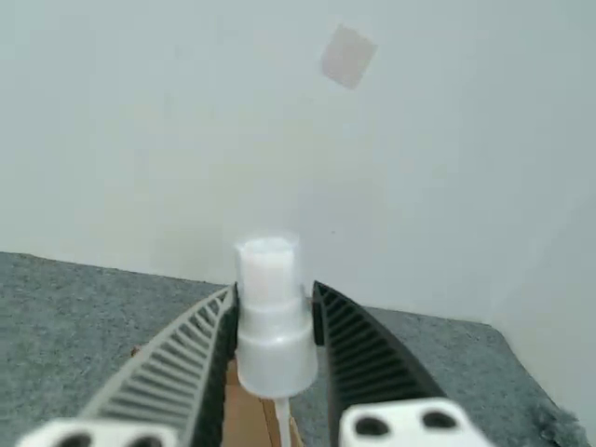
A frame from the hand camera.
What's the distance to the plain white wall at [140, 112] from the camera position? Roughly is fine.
About 49 cm from the camera.
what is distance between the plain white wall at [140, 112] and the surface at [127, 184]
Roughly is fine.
Approximately 10 cm.
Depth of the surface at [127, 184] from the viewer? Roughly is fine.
Roughly 54 cm.
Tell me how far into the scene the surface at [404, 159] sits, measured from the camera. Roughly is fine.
That's 58 cm.
